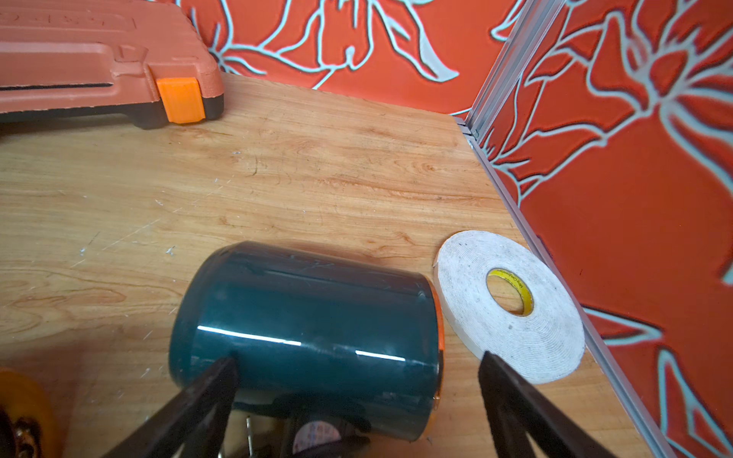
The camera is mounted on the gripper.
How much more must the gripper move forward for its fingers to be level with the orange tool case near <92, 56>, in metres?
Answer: 0.203
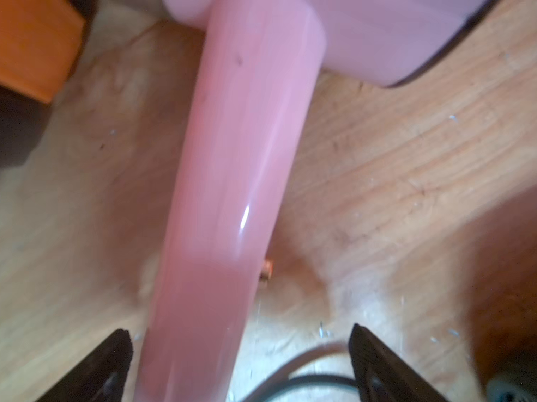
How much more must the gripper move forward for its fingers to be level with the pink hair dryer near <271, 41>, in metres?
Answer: 0.022
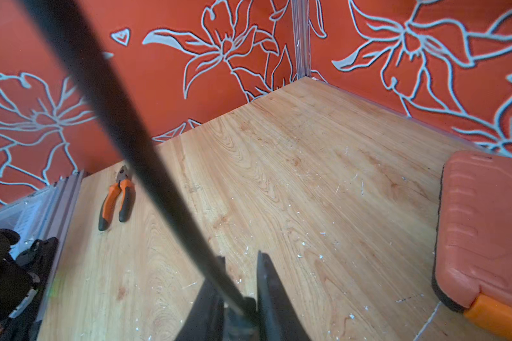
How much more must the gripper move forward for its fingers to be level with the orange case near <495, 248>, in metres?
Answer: 0.084
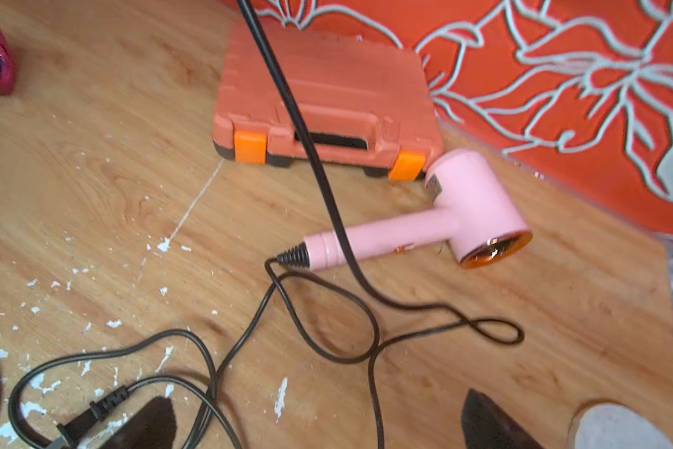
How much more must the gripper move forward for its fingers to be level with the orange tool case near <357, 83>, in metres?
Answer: 0.377
